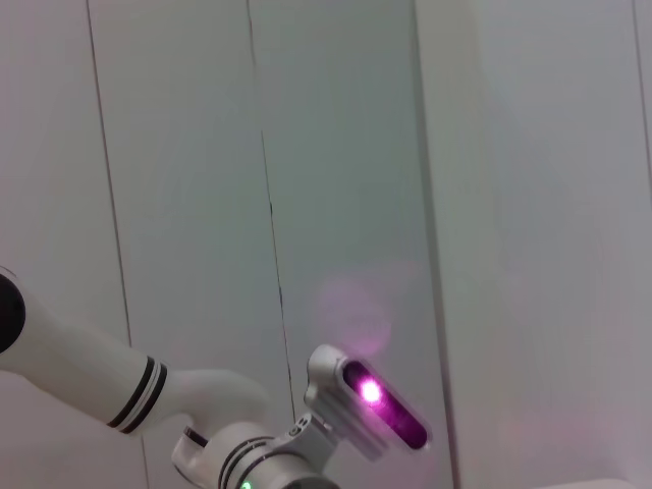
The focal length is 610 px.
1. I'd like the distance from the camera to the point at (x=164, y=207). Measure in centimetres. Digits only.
142
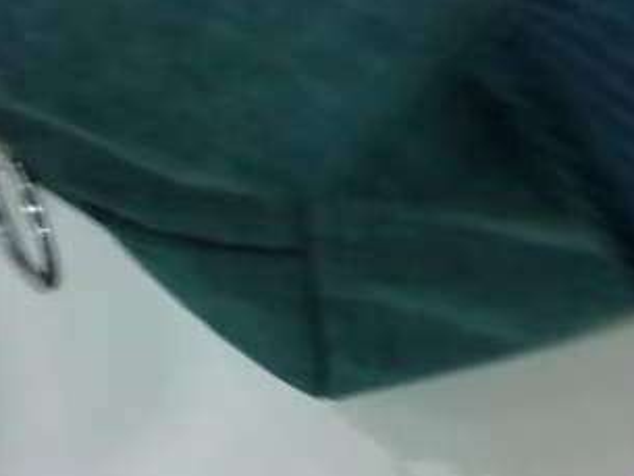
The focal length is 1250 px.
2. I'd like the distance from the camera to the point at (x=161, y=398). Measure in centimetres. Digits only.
30
